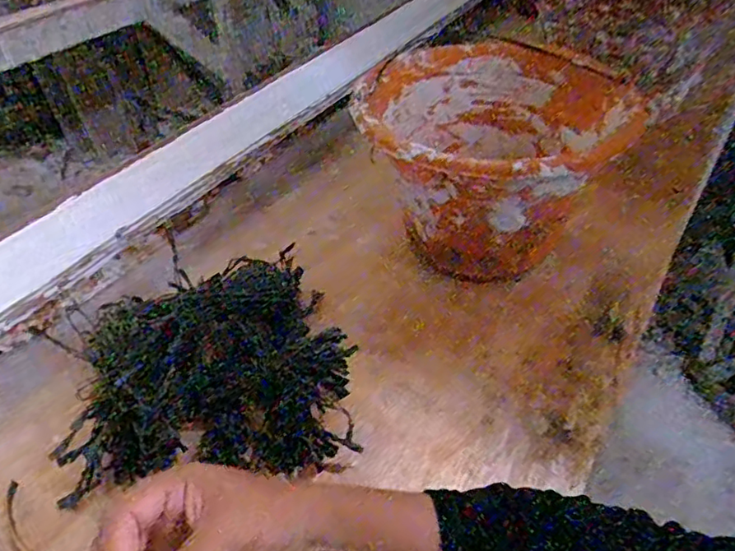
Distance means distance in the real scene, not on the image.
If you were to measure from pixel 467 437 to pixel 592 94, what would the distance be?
14.06 inches

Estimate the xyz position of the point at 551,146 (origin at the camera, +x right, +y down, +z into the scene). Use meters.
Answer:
(0.196, -0.137, 0.613)

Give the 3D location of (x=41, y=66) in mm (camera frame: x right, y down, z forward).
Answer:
(-1189, -764, 2095)

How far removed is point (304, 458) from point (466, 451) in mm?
123

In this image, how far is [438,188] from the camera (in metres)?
0.495

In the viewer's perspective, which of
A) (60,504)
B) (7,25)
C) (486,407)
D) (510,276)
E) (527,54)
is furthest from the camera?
(7,25)

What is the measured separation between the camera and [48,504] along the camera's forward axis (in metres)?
0.407

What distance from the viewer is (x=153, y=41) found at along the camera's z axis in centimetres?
198.4

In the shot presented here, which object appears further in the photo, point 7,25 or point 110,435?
point 7,25

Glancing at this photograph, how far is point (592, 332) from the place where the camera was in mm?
511

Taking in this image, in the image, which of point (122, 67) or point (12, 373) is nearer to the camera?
point (12, 373)

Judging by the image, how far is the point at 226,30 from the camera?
6.318ft

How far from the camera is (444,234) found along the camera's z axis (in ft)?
1.761

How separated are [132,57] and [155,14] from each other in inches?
16.92

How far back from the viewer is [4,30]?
1.287 m

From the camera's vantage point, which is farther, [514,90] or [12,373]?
[514,90]

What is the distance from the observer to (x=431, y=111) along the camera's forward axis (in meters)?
0.620

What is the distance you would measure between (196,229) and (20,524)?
1.122 ft

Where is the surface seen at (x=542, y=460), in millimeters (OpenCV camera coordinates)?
(130, 137, 424)

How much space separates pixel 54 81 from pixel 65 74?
0.176 ft

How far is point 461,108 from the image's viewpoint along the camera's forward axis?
2.063 feet

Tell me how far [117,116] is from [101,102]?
0.072 m

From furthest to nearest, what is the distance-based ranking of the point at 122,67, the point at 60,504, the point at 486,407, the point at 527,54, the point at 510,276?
the point at 122,67 → the point at 527,54 → the point at 510,276 → the point at 486,407 → the point at 60,504
